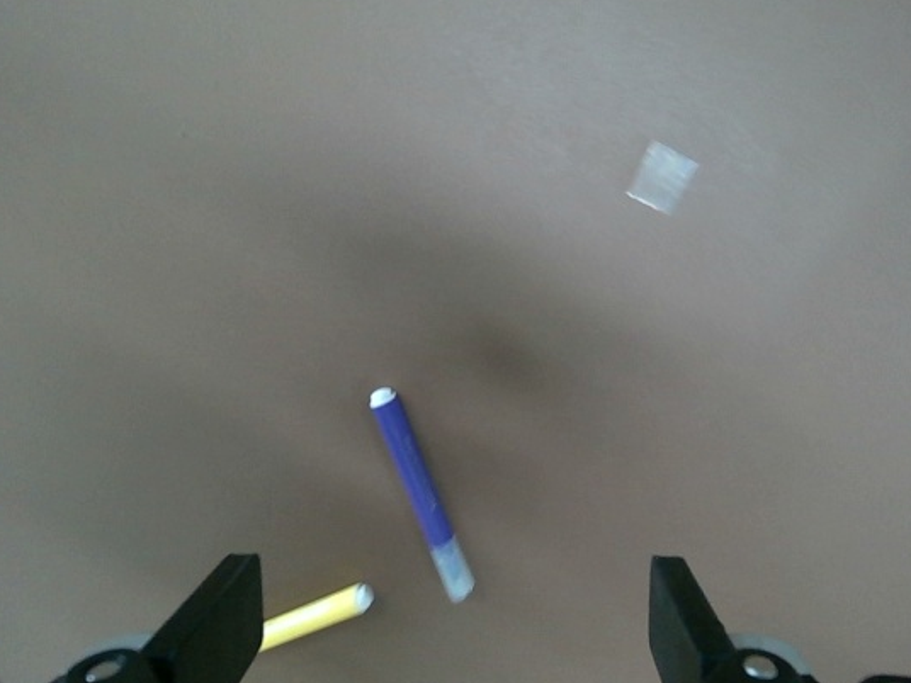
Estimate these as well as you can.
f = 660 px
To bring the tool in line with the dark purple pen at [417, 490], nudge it left.
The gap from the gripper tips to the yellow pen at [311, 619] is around 28.1 cm.
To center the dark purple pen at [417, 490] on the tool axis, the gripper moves 3.6 cm left and 5.2 cm down.
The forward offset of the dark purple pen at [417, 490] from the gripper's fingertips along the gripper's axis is 20.7 cm.
